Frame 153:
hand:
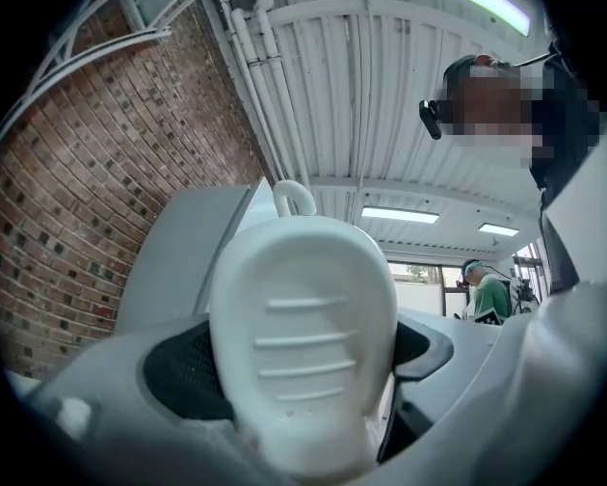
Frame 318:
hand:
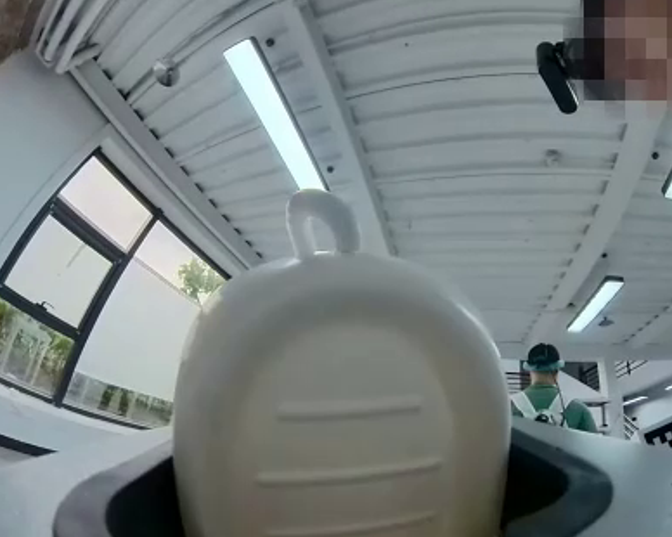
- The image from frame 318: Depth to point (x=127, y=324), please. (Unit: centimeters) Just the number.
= 209
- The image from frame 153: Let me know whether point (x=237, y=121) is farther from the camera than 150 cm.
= no
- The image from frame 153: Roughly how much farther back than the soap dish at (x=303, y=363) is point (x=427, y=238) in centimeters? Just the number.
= 253
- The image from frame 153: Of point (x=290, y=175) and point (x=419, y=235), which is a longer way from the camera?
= point (x=419, y=235)
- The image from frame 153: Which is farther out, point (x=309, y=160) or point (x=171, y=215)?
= point (x=309, y=160)
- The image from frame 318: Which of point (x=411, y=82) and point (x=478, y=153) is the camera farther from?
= point (x=478, y=153)
